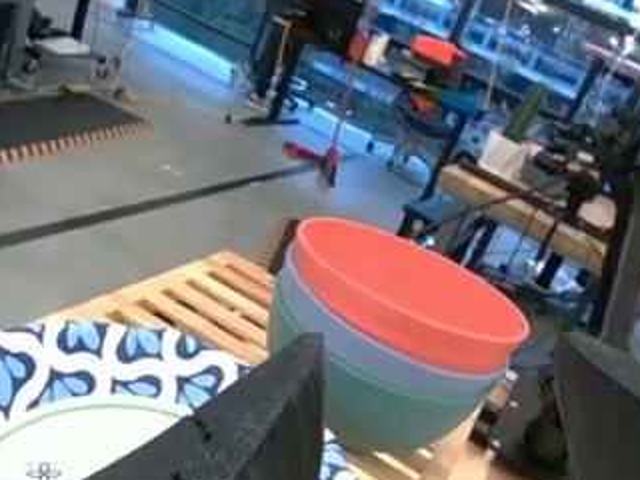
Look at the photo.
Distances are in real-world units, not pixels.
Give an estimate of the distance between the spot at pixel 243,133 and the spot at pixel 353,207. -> 1.11 m
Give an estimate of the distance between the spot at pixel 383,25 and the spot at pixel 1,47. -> 2.76 m
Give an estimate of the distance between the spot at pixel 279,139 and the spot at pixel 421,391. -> 4.78 m
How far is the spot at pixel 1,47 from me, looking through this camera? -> 3.59 m
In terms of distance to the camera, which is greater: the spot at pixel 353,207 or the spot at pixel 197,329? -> the spot at pixel 353,207
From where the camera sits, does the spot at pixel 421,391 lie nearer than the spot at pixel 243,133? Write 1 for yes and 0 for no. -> 1
